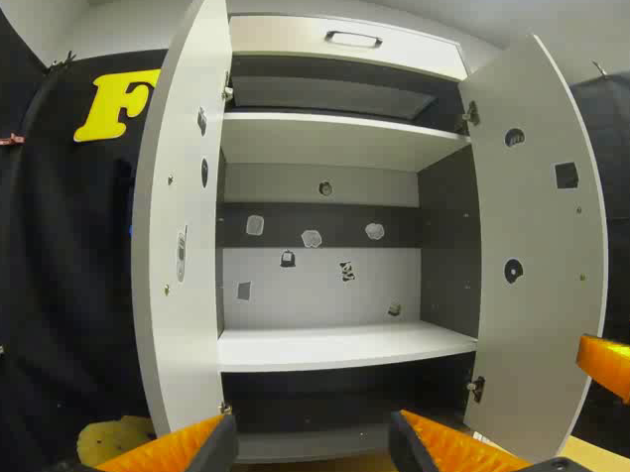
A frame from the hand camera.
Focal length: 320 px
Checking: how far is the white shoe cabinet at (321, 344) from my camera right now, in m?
0.536
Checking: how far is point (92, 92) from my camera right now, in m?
0.754
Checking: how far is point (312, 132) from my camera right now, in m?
0.586
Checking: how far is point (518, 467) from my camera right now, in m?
0.065
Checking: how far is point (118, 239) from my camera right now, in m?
0.734
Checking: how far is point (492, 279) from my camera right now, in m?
0.476
